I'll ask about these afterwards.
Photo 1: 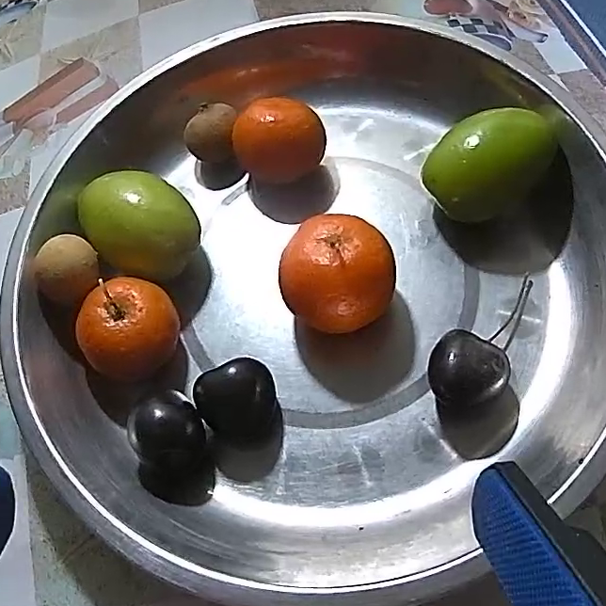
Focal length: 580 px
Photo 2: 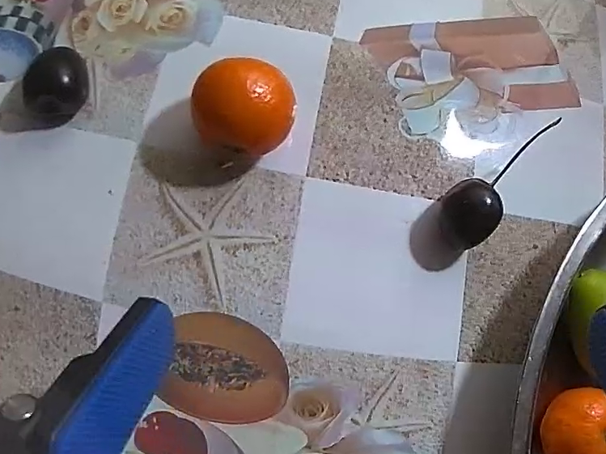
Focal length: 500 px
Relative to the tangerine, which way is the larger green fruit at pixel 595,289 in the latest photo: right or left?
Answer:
Right
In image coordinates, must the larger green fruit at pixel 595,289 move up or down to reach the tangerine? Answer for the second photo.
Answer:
Up
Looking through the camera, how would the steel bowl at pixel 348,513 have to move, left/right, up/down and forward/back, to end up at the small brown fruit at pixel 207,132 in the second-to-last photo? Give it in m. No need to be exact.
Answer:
0.05m to the left, 0.14m up, 0.06m forward
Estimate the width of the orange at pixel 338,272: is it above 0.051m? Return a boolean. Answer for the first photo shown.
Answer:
False
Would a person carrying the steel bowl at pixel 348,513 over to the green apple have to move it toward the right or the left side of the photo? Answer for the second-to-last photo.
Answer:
Left
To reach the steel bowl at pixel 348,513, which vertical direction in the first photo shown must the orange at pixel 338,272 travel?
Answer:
Down
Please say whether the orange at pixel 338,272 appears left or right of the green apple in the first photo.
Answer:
Right
